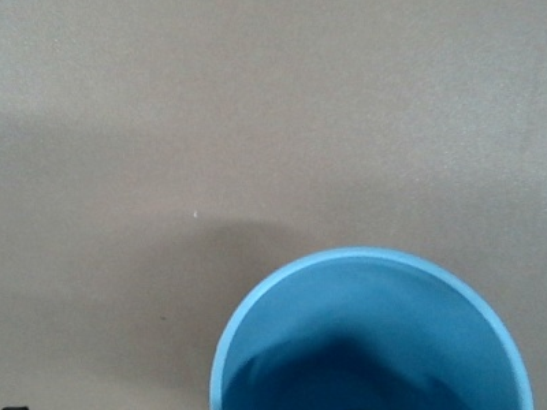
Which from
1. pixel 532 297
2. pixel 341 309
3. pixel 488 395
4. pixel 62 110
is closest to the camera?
pixel 488 395

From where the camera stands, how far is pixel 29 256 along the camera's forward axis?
0.224 m

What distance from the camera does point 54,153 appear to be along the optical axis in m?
0.221

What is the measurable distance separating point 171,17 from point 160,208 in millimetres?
79

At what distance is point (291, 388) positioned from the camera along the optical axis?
0.207 meters

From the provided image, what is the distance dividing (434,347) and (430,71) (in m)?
0.116

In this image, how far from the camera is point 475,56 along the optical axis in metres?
0.229

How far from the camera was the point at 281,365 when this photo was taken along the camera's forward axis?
0.193m

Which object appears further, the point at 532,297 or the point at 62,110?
the point at 532,297

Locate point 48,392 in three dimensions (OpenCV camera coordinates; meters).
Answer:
(-0.103, 0.086, 0.229)

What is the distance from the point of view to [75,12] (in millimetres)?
216

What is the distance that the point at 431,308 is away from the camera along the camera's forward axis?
0.530 feet

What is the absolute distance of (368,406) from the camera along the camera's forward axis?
0.206 m

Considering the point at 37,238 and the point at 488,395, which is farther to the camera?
the point at 37,238

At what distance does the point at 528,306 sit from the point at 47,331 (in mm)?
214

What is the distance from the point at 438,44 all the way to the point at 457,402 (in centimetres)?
14.1

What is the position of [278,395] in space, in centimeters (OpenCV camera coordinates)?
(0.2, 7.5, 20.4)

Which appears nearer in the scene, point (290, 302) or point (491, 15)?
point (290, 302)

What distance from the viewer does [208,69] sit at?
22.2 cm

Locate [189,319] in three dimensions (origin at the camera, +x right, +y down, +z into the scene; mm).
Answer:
(-38, 51, 231)

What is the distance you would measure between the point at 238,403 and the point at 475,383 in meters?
0.072

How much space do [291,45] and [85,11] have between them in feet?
0.282

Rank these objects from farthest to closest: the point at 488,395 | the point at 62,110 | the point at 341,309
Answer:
the point at 62,110
the point at 341,309
the point at 488,395
